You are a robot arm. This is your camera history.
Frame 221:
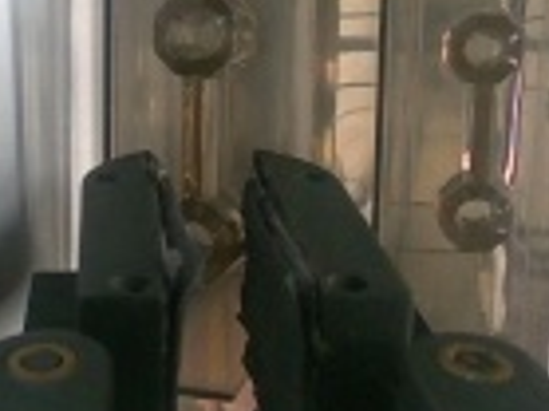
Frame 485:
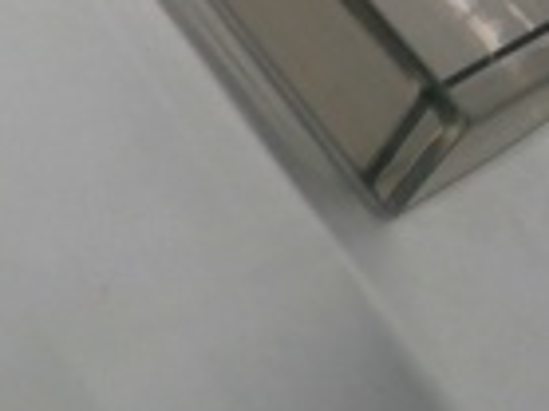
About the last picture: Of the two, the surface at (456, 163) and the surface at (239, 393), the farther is the surface at (456, 163).
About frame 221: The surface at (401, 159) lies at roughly 12.8 cm from the camera.
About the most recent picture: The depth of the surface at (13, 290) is 12.2 cm.
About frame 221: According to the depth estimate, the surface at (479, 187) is 12.7 cm from the camera.
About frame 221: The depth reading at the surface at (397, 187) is 12.8 cm.
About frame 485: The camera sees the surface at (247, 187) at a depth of 13.8 cm.
